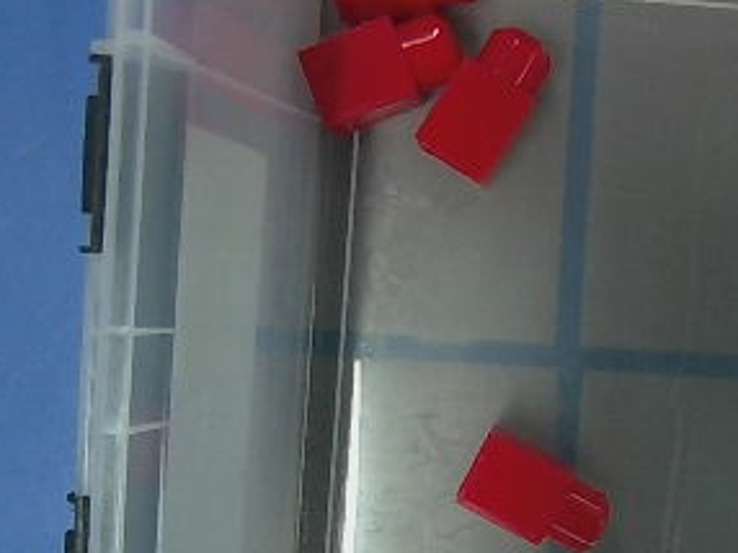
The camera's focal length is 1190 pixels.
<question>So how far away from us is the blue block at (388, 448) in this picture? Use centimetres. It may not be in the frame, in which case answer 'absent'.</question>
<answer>absent</answer>
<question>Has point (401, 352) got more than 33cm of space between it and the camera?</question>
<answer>Yes.</answer>
